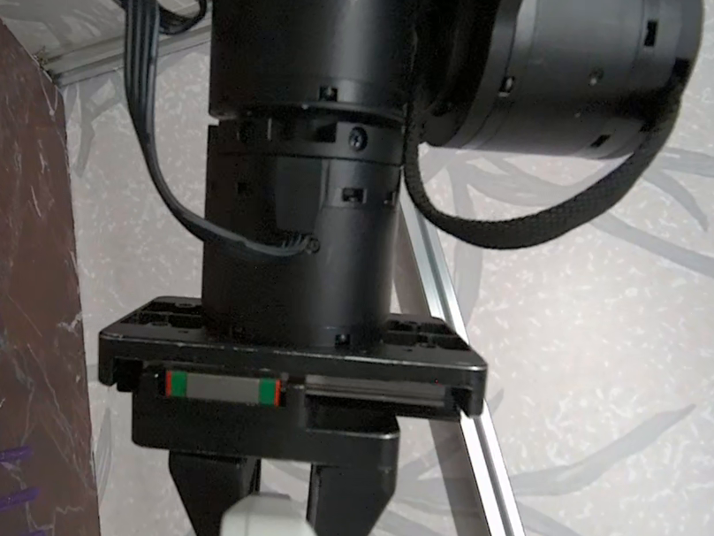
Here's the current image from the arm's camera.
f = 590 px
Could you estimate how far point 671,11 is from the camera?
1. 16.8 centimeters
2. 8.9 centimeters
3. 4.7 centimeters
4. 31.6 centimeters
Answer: 1
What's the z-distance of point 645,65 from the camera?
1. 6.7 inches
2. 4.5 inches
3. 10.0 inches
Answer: 1
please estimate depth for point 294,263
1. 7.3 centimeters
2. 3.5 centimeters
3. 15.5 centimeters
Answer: 3
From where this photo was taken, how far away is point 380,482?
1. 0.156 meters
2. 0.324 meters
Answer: 1
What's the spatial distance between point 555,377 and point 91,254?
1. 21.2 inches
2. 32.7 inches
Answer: 1
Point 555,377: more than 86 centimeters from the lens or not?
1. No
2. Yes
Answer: 1
